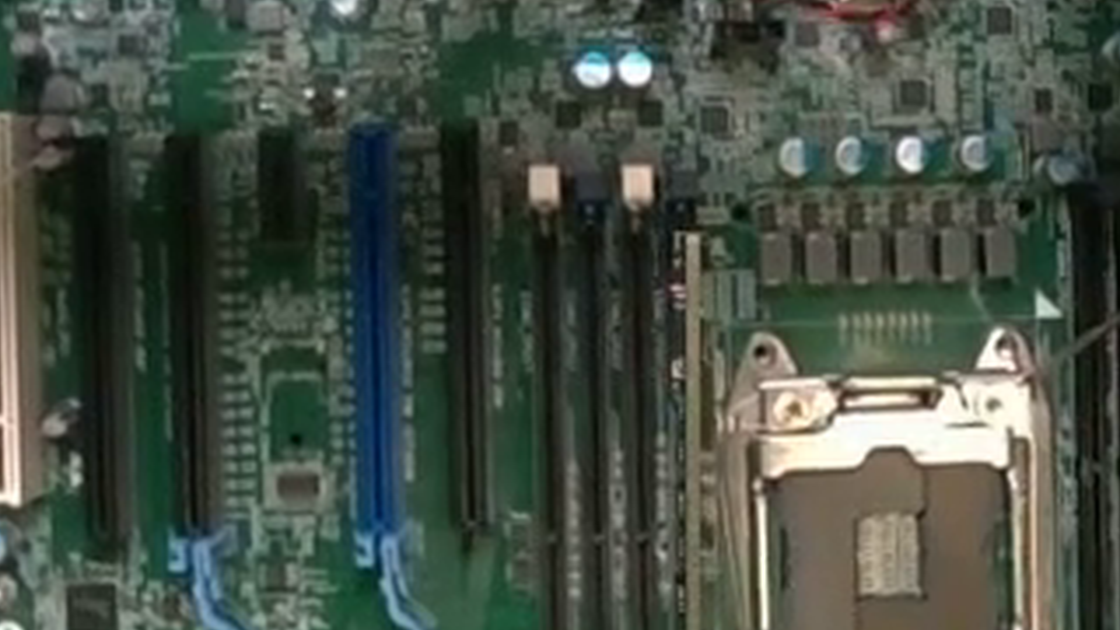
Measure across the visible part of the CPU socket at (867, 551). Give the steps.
Physical span ≈ 7.0 cm
Edges: (750, 551), (1051, 551)
Span in the image = 1051 - 750 = 301 px
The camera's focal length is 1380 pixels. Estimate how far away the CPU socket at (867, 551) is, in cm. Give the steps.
Depth = focal length · physical span / span in the image = 1380 · 7.0 / 301 = 32.1 cm
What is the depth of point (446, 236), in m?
0.312
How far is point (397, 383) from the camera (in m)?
0.314
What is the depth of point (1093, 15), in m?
0.321
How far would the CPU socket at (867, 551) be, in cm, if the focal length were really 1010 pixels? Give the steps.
Depth = focal length · physical span / span in the image = 1010 · 7.0 / 301 = 23.5 cm
